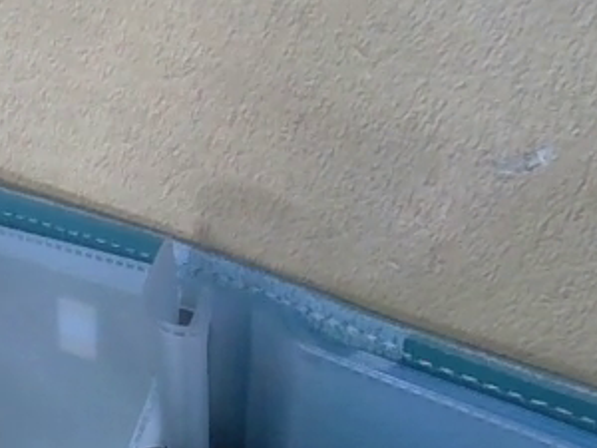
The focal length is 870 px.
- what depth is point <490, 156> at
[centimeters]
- 11 cm
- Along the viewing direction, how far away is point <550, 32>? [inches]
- 4 in
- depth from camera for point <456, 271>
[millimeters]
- 118 mm
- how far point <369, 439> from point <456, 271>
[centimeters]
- 3 cm
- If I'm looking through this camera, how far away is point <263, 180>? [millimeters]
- 129 mm
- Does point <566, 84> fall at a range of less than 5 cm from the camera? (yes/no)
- No
